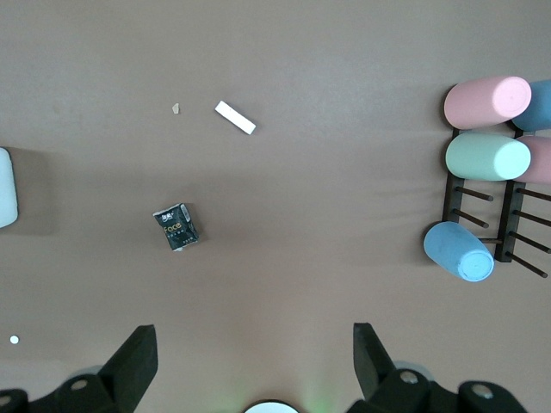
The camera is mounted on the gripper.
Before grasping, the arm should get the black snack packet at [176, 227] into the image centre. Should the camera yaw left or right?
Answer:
left
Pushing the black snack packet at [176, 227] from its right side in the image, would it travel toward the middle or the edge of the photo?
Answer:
the edge
